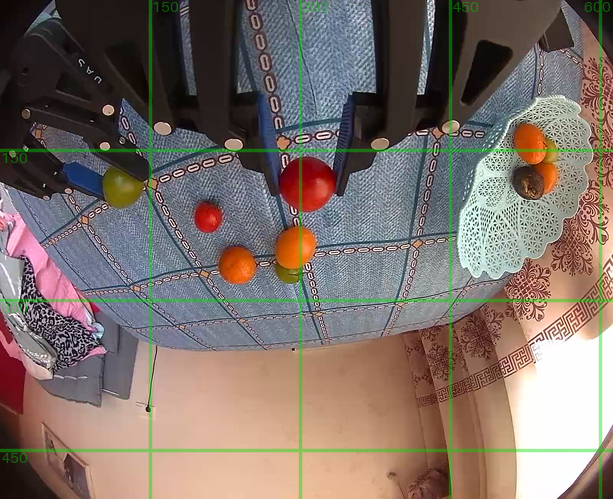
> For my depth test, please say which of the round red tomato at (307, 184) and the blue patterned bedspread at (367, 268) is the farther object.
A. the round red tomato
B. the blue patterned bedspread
B.
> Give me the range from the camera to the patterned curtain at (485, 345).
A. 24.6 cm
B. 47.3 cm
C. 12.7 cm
B.
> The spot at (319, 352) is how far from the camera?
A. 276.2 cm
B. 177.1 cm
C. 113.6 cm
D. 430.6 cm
C.
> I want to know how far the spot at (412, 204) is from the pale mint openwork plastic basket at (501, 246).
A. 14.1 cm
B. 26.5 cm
A.
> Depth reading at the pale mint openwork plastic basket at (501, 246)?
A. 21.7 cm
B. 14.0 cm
A.
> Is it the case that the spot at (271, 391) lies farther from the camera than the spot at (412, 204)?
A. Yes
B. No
A.
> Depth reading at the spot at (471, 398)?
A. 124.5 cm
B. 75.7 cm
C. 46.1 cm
C.
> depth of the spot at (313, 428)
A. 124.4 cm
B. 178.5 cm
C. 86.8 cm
C.
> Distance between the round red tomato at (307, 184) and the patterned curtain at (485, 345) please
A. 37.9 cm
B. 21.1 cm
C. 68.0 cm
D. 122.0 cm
C.
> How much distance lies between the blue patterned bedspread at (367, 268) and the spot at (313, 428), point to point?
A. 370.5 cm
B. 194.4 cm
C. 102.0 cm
C.
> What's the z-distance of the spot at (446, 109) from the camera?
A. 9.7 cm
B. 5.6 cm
B.
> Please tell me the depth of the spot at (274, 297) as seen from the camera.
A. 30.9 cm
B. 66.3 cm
A.
